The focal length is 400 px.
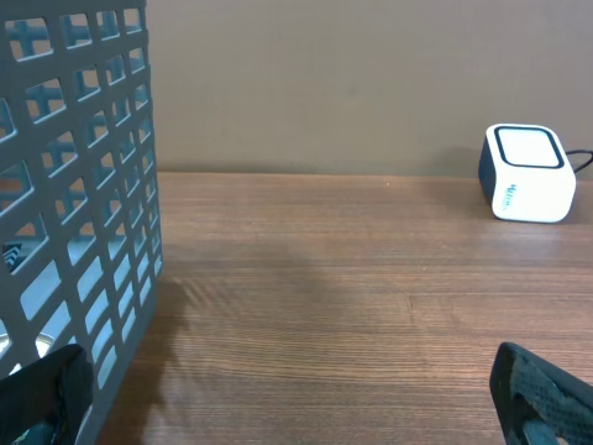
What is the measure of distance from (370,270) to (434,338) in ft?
0.334

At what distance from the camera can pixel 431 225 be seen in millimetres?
491

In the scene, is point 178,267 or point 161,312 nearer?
point 161,312

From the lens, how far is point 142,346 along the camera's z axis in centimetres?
32.5

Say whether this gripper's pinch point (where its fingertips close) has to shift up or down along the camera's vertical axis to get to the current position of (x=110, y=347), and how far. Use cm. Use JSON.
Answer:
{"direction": "down", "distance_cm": 4.5}

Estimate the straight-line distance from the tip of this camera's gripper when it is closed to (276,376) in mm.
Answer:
222

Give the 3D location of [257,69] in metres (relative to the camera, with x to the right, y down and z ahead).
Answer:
(-0.056, -0.218, 0.572)

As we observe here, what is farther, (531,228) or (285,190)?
(285,190)

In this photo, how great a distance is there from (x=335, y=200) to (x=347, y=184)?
0.055 metres

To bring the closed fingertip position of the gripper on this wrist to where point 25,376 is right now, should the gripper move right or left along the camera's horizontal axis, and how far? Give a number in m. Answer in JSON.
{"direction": "left", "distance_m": 0.049}

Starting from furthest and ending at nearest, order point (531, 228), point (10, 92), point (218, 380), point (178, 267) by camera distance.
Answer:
1. point (531, 228)
2. point (178, 267)
3. point (218, 380)
4. point (10, 92)

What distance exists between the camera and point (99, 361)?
23.2 centimetres

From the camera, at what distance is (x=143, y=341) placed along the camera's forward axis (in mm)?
330

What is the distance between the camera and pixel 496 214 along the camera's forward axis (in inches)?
19.71

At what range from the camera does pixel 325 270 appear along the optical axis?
0.416 metres

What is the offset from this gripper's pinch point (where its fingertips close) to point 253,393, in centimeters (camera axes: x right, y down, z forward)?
(-2.9, 9.0, 19.3)

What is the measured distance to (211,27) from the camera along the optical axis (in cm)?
54.7

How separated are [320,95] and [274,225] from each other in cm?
21.9

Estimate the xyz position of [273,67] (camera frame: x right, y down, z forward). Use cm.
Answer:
(-3.3, -22.1, 56.9)

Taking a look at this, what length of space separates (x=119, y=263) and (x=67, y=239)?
0.066 meters

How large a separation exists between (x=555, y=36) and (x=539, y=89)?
68 millimetres

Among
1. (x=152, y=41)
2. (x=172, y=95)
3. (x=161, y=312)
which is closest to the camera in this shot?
(x=161, y=312)

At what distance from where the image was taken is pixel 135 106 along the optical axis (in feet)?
0.842

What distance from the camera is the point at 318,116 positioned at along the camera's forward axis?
1.972 feet

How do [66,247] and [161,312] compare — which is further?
[161,312]

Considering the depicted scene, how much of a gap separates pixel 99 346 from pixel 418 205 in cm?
42.2

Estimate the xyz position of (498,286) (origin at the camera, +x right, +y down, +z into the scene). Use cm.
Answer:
(19.7, 6.2, 39.0)
